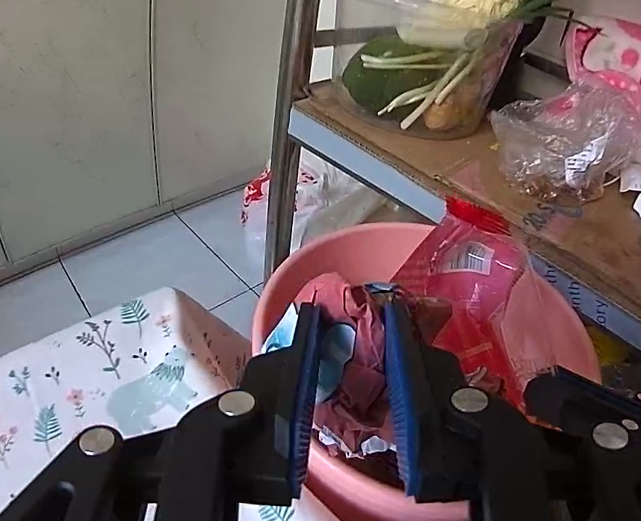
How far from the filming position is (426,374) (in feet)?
0.303

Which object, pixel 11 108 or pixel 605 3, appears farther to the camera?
pixel 11 108

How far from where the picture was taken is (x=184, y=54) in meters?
0.874

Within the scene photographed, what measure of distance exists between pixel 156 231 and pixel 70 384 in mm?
881

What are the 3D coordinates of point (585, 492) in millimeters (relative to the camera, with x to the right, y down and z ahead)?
(44, 42, 63)

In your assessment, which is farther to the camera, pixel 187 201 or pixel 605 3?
pixel 187 201

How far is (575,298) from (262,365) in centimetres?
35.5

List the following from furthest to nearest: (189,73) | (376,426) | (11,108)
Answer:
1. (189,73)
2. (11,108)
3. (376,426)

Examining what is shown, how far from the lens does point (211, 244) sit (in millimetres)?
1076

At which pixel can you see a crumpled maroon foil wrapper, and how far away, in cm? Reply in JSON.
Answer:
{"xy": [357, 365], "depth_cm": 12.4}

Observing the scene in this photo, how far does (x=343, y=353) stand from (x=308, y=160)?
2.786 ft

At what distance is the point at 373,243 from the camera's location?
1.130 feet

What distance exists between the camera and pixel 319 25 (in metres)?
0.518

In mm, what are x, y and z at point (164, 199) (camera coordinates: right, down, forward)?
(-381, -139, 1072)

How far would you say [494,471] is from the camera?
0.063 meters

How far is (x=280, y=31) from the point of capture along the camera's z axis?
997mm

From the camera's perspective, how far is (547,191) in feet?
1.278

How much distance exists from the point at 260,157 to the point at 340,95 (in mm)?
751
